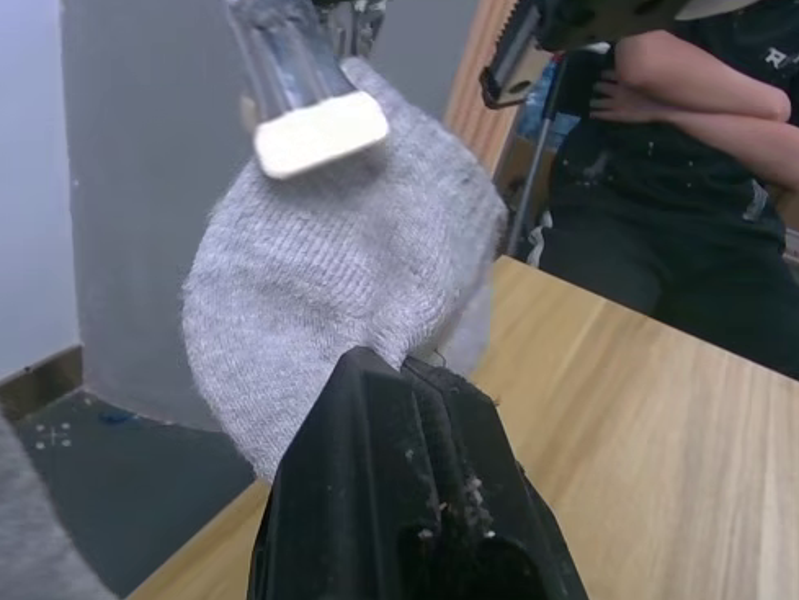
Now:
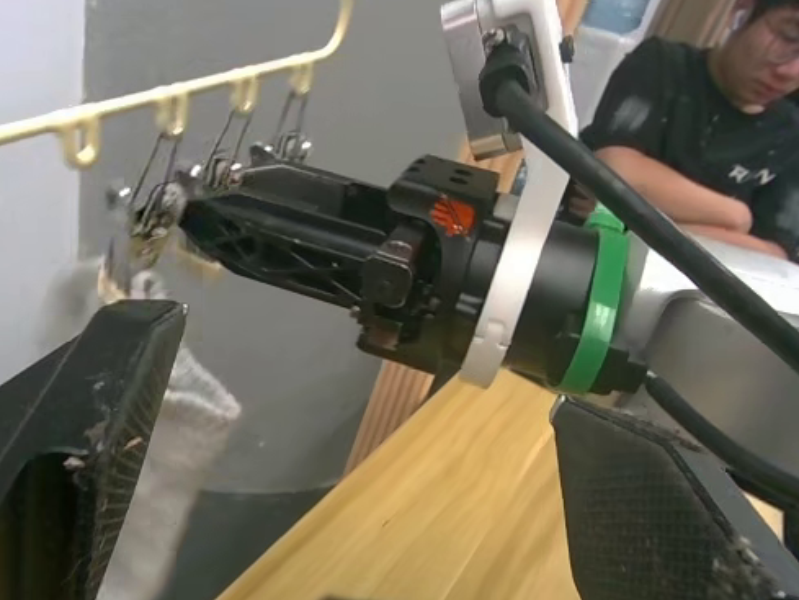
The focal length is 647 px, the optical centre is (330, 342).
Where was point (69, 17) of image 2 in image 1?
out of view
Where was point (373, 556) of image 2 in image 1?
hidden
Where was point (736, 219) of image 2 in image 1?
[774, 108]
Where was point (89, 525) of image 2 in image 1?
on the gripper
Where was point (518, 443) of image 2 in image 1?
[554, 341]
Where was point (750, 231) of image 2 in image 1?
[789, 120]
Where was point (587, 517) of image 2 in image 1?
on the gripper
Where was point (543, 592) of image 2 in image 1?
[596, 489]
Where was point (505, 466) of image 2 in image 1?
[542, 364]
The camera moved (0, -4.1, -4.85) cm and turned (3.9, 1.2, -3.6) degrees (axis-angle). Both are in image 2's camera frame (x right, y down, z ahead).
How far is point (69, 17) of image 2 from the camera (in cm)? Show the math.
In image 1: out of view, so can't triangulate
Depth by eye ≈ 89.2 cm
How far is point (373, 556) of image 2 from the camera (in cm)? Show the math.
In image 1: hidden, so can't triangulate
Depth by eye ≈ 40.5 cm
